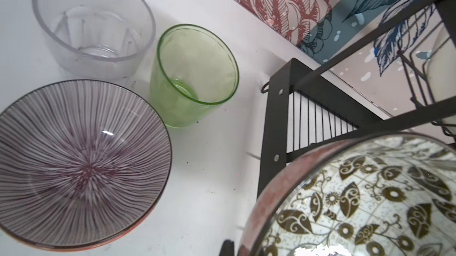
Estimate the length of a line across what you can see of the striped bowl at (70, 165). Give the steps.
True size ≈ 11.0 cm
Opposite edges: (31, 91), (115, 239)
Size in the image = √((115 − 31)² + (239 − 91)²) = 170 px
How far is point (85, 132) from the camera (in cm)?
19.3
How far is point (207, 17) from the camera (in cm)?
37.1
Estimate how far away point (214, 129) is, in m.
0.303
